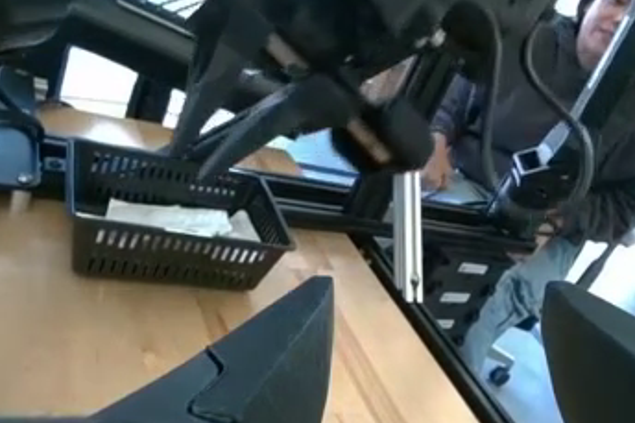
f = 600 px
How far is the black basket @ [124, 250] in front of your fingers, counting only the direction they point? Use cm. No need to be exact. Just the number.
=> 26
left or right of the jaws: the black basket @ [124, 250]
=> left
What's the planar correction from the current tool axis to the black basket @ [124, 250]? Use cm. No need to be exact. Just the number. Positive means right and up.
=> [-18, -11]
